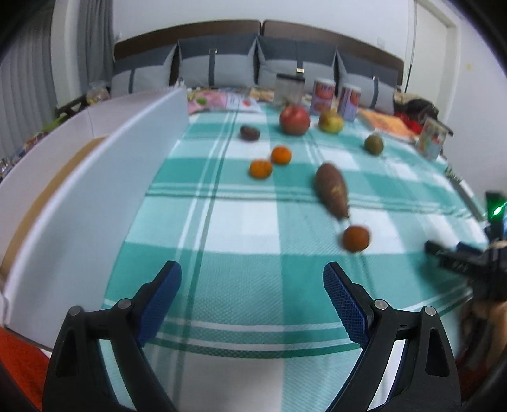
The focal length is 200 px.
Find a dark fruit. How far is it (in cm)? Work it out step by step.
Location: (249, 132)
Edge pixels: (239, 130), (259, 137)
Span in pixels = sqrt((259 - 239)^2 + (137 - 130)^2) = 21 px
Physical span: about 4.0 cm
Depth = focal length * physical span / span in pixels = 200 * 4.0 / 21 = 38.1 cm
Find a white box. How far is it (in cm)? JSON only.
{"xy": [95, 165], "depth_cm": 13.4}
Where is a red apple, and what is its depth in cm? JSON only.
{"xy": [295, 119], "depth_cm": 35.8}
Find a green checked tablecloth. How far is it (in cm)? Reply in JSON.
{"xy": [241, 241], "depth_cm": 19.9}
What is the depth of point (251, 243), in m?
0.197
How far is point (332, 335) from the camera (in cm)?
12.9
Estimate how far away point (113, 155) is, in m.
0.161
